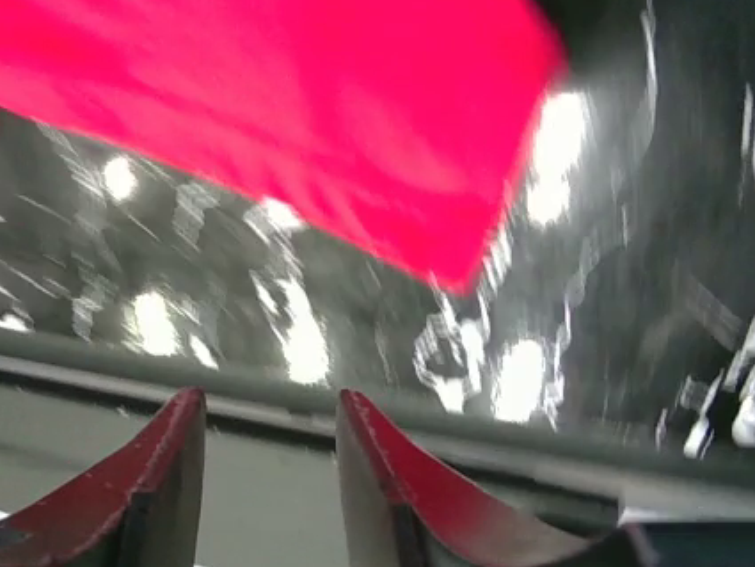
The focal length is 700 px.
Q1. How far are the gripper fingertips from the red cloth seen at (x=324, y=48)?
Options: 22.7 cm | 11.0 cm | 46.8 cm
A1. 11.0 cm

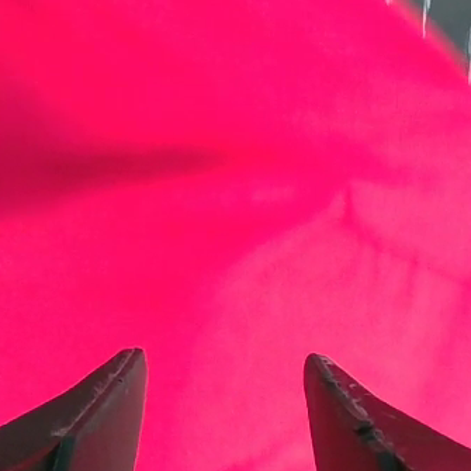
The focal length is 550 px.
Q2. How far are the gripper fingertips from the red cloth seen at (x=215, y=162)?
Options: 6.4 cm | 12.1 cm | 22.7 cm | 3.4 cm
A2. 12.1 cm

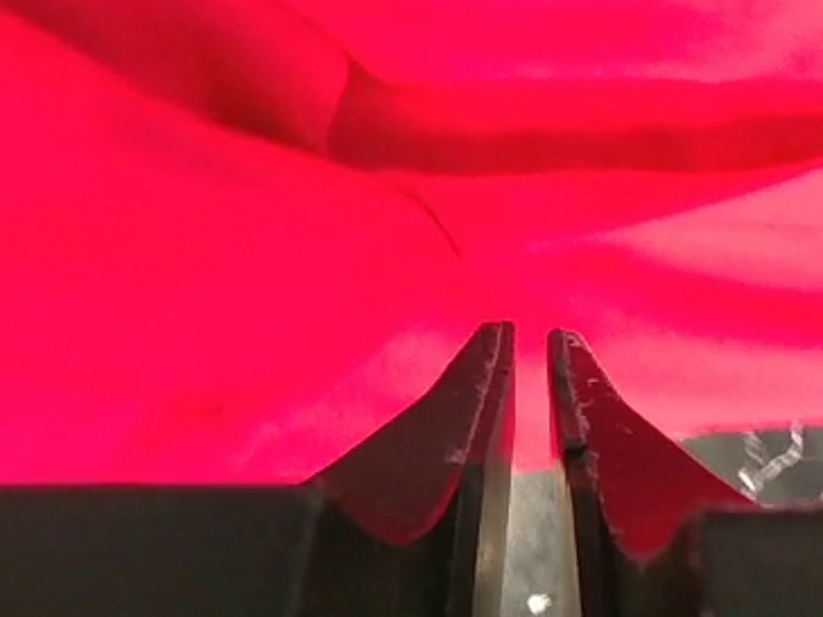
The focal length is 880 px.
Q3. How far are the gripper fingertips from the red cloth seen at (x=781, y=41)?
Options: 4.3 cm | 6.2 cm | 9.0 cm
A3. 9.0 cm

